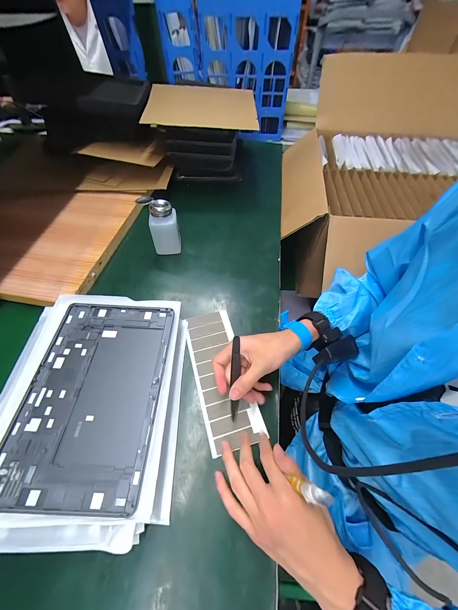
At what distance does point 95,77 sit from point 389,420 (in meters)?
0.884

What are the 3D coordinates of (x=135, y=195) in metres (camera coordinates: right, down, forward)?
(-0.227, -0.268, 0.585)

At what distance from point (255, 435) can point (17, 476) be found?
0.911ft

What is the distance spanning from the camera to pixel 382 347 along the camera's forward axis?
0.278 meters

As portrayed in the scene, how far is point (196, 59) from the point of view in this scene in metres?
0.699

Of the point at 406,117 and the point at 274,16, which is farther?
the point at 406,117

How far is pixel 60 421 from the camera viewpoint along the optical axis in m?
0.295

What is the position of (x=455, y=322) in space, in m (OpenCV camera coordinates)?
(0.193, 0.015, 0.205)

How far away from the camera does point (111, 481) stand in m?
0.263

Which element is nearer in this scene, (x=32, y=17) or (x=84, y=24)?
(x=32, y=17)

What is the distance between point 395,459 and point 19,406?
45.5 cm

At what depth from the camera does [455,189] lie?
0.850 feet

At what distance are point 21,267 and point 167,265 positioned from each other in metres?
0.275

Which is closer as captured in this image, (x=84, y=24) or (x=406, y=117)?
(x=406, y=117)

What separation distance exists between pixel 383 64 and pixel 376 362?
92.6cm

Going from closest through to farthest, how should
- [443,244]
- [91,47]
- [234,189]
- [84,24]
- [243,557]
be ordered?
1. [443,244]
2. [243,557]
3. [234,189]
4. [84,24]
5. [91,47]

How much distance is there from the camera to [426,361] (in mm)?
209

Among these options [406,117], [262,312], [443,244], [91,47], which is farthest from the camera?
[91,47]

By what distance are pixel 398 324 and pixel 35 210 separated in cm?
75.2

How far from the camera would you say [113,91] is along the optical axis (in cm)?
60.1

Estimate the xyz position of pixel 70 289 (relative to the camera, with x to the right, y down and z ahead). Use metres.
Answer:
(-0.282, -0.027, 0.429)

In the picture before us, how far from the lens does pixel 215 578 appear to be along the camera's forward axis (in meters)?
0.260

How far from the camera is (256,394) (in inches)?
13.17
